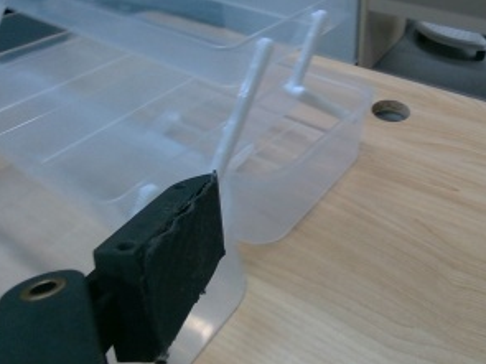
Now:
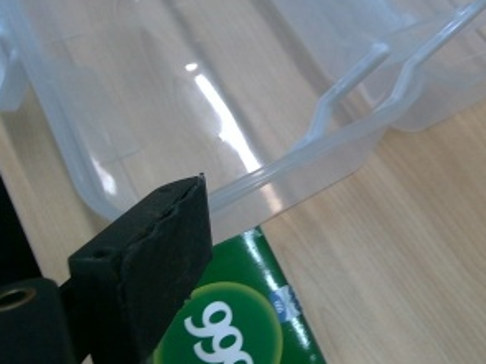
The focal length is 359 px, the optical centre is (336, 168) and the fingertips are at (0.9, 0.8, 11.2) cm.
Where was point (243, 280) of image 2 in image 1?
out of view
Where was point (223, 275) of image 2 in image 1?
out of view
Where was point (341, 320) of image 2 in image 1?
out of view
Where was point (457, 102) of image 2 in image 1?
[312, 190]
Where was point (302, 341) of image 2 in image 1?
out of view
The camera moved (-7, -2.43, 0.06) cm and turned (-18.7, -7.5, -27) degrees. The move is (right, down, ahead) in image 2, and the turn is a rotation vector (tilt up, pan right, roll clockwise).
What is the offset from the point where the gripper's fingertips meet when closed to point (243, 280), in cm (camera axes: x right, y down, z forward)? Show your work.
Match in image 1: out of view, so can't triangulate
Estimated depth ~ 17.1 cm
Right of the camera = (x - centre x) * depth / focal length = (243 - 336) * 17.1 / 359 = -4.4 cm
Down from the camera = (y - centre y) * depth / focal length = (280 - 168) * 17.1 / 359 = 5.3 cm
From the fingertips = (right, down, depth) - fingertips = (-4.4, 5.3, 17.1) - (0.9, 0.8, 11.2) = (-5.3, 4.5, 5.9) cm
Between the fingers? no
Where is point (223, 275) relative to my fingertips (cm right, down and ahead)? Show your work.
Match in image 1: out of view, so can't triangulate
Estimated depth ~ 17.1 cm
Right of the camera = (x - centre x) * depth / focal length = (223 - 336) * 17.1 / 359 = -5.4 cm
Down from the camera = (y - centre y) * depth / focal length = (275 - 168) * 17.1 / 359 = 5.1 cm
From the fingertips = (right, down, depth) - fingertips = (-5.4, 5.1, 17.1) - (0.9, 0.8, 11.2) = (-6.3, 4.3, 5.9) cm
Between the fingers? no
